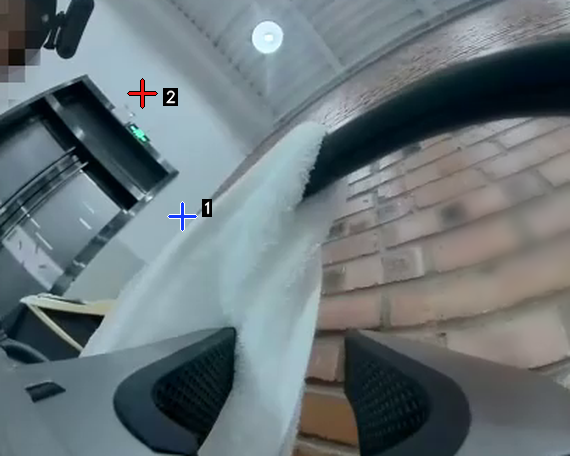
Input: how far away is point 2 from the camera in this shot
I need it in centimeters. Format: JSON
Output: {"value_cm": 244}
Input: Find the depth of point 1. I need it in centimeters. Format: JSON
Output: {"value_cm": 251}
